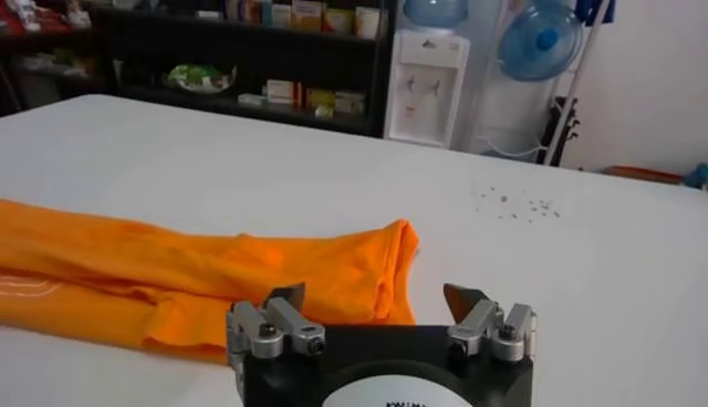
> I need to know which is nearer the camera, pixel column 239, row 207 or pixel column 198, row 41.
pixel column 239, row 207
> I need to know which is nearer the camera, pixel column 126, row 30 or pixel column 73, row 274.
pixel column 73, row 274
> I need to know which is nearer the camera, pixel column 83, row 287 or pixel column 566, row 58.
pixel column 83, row 287
> Is pixel column 254, row 288 more than 14 centimetres from where the picture was taken? Reply YES or NO.
YES
> I'd like to know the distance between pixel column 83, row 287 and pixel column 126, row 30. Roughly is fine.
228 centimetres
